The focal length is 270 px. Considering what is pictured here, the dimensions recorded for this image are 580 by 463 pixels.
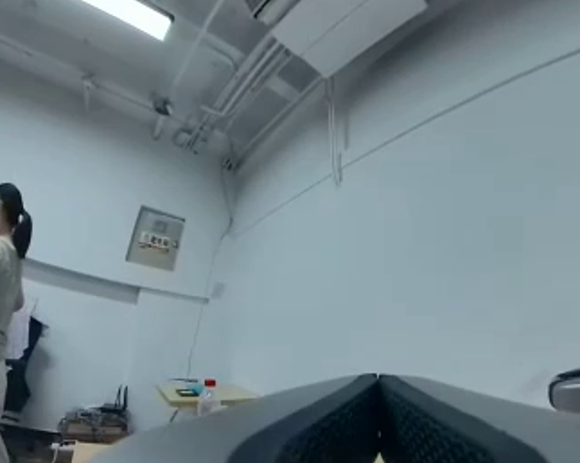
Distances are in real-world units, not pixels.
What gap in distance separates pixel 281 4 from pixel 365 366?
2.11 meters

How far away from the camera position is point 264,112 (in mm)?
2770

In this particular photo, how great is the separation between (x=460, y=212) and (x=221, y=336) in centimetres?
234.1

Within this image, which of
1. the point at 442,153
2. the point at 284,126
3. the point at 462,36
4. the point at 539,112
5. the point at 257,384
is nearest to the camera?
the point at 539,112

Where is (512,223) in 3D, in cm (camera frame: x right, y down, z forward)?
(76.8, -3.7, 73.5)

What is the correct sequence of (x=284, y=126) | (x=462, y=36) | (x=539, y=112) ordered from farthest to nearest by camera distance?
1. (x=284, y=126)
2. (x=462, y=36)
3. (x=539, y=112)

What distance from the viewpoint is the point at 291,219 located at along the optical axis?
202.5 cm

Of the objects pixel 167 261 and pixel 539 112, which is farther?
pixel 167 261

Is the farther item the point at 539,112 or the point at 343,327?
the point at 343,327

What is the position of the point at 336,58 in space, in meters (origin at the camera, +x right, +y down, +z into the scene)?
(0.259, -1.211, 1.711)

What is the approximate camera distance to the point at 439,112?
117.2 cm

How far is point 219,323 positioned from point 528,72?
3.00 meters

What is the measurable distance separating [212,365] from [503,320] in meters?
2.56

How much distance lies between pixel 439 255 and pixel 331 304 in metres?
0.66

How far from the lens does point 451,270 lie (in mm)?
890

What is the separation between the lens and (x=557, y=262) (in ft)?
1.87

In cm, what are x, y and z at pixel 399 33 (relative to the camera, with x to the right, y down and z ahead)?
(71.8, -152.4, 167.6)

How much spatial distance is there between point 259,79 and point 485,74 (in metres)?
1.88

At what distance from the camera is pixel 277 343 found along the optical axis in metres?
1.74

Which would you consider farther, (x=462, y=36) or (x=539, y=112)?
(x=462, y=36)

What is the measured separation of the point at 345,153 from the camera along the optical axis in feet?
5.62

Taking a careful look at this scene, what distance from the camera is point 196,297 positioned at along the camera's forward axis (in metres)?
2.81

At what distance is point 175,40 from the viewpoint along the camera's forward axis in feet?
6.99
